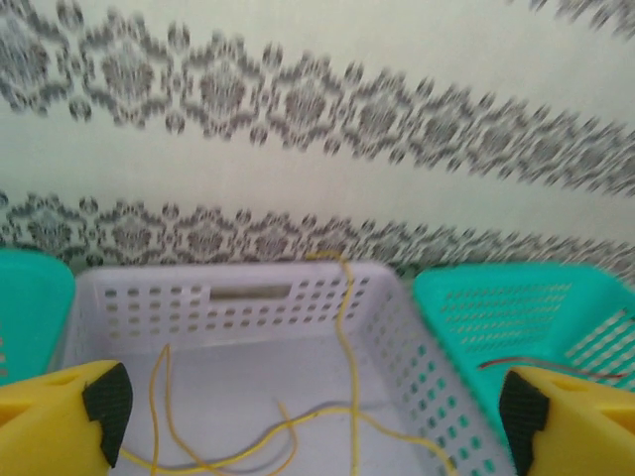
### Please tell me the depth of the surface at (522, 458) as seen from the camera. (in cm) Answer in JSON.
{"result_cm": 8.4}

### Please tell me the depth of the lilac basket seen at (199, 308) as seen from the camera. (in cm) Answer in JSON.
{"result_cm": 31.3}

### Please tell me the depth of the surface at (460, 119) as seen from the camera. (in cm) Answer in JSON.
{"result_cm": 32.2}

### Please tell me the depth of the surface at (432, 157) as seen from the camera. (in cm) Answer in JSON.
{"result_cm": 33.9}

